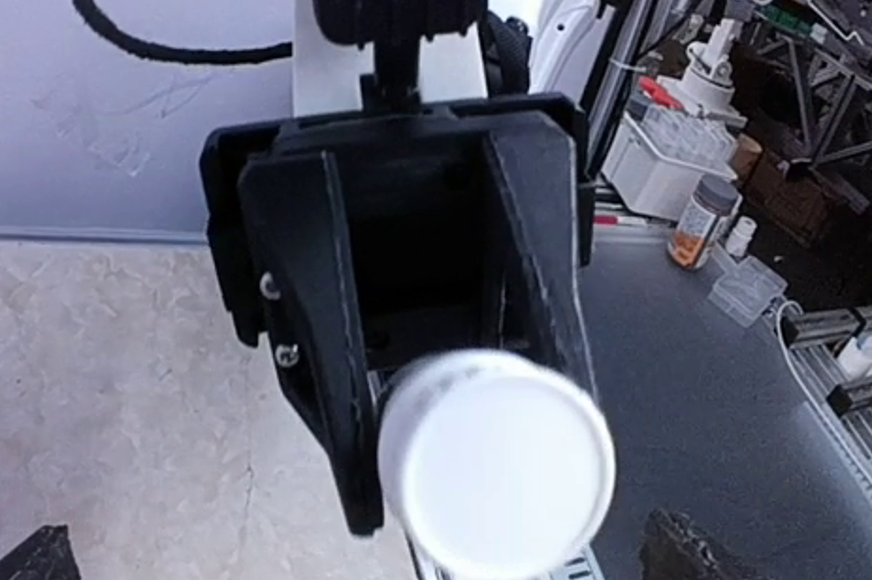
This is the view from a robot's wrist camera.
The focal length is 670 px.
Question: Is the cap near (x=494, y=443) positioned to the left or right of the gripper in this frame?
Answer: The side of the gripper that the cap near (x=494, y=443) is on is the right.

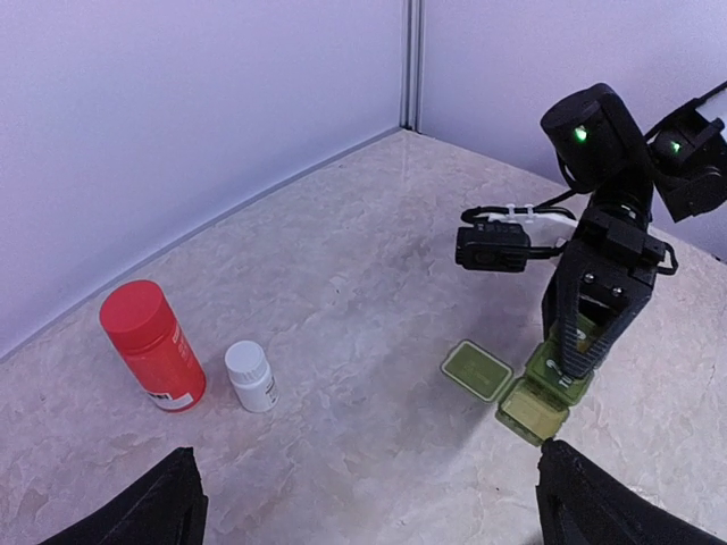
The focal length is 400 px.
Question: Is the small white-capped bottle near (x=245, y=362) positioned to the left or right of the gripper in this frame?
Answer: The side of the gripper that the small white-capped bottle near (x=245, y=362) is on is the left.

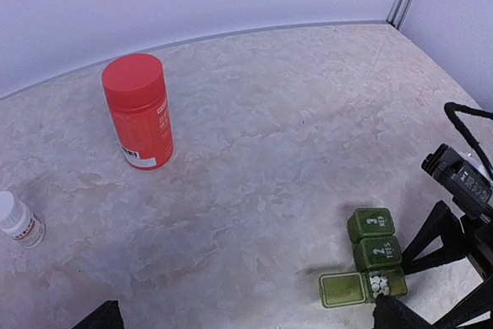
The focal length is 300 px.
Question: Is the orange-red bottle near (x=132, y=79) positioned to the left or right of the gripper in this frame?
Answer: The side of the gripper that the orange-red bottle near (x=132, y=79) is on is the left.

